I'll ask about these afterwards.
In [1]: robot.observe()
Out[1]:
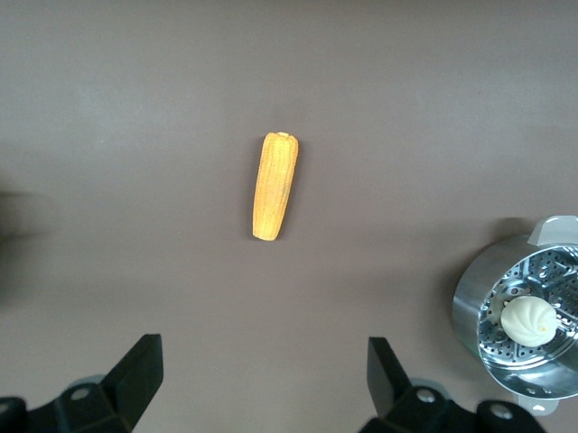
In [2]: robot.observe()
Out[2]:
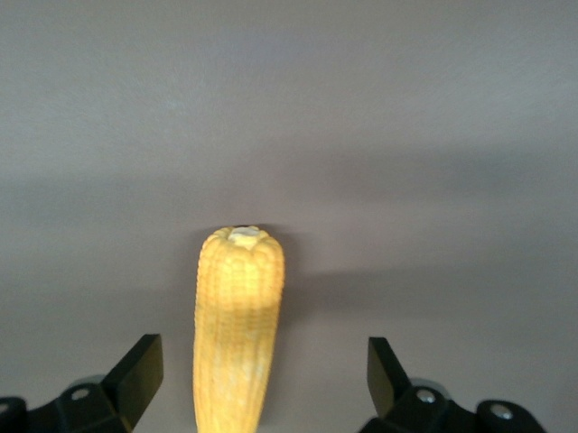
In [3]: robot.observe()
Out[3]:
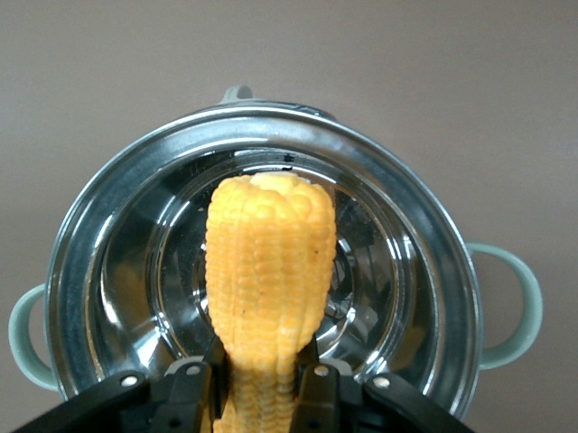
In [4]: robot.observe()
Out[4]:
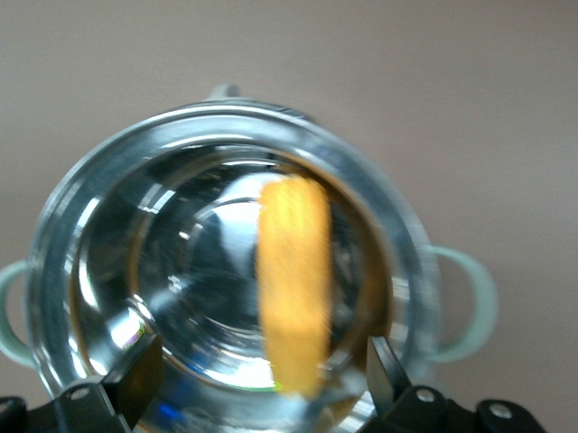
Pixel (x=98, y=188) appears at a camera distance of 7.9 inches.
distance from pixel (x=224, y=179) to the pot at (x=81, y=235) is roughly 4.0 inches
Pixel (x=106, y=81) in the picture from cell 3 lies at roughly 12.6 inches from the camera.
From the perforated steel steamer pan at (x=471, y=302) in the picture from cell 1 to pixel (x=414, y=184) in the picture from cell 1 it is 7.7 inches.
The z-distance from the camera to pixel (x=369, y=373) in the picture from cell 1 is 5.6 inches.
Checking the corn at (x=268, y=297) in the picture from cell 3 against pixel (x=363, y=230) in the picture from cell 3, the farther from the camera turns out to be pixel (x=363, y=230) in the picture from cell 3.
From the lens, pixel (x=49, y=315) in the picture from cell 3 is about 7.7 inches away.
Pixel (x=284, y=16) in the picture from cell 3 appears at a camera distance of 11.9 inches.
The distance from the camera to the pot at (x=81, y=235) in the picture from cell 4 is 8.2 inches.
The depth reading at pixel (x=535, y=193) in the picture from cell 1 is 21.5 inches.
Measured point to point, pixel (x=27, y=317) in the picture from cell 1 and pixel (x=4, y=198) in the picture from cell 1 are 7.5 inches apart.
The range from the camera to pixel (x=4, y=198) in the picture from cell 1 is 20.5 inches.
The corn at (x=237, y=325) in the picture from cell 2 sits 7.6 inches from the camera.
